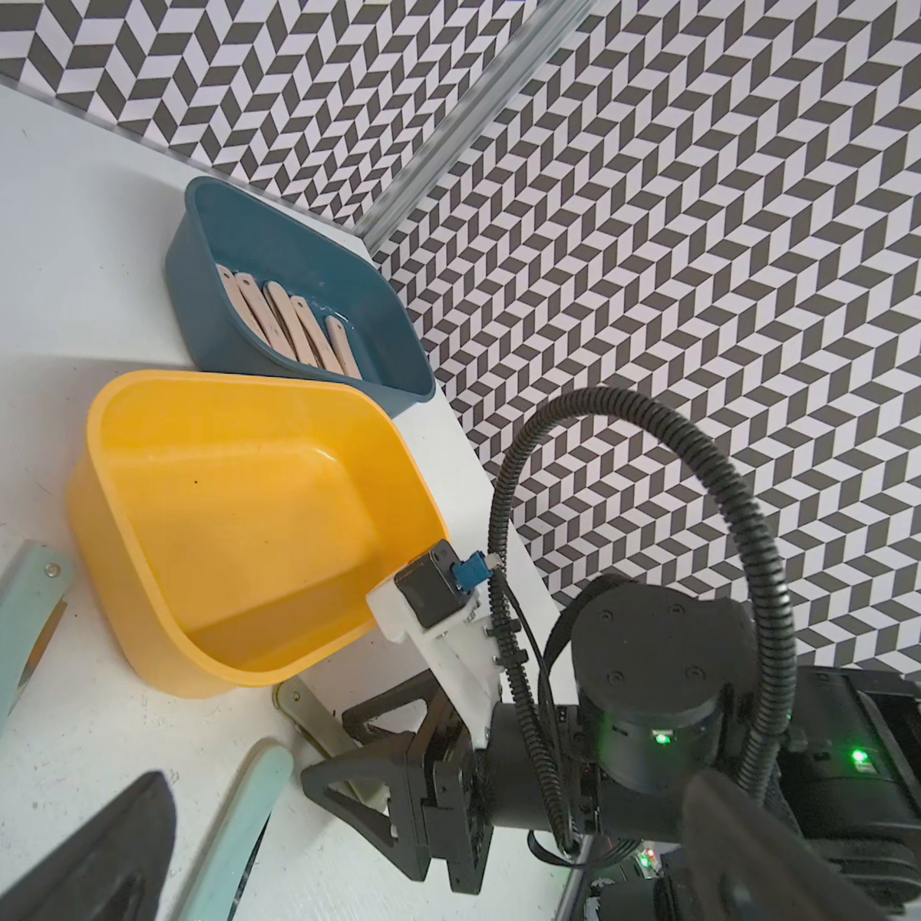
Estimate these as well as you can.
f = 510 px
Quick one: lateral offset from the jaws to the yellow box near (252,500)?
Left: 4.3 inches

Would moving the gripper 24 inches in its pointing direction leave it still before the yellow box near (252,500)? Yes or no?
No

